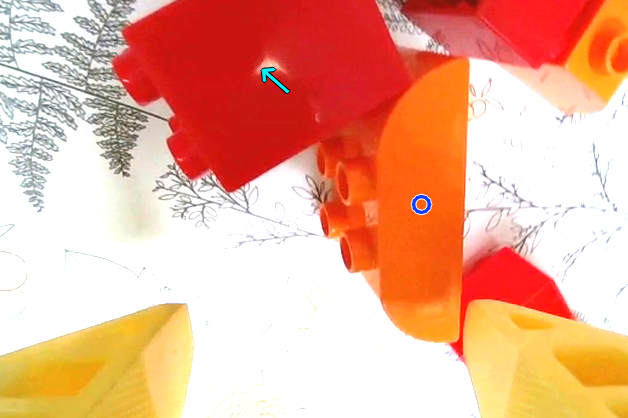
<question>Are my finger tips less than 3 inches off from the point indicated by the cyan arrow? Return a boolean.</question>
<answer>true</answer>
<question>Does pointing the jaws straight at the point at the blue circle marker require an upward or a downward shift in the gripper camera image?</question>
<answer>up</answer>
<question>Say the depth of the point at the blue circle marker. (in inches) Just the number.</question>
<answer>3.7</answer>
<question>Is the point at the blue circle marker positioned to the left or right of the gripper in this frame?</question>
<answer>right</answer>
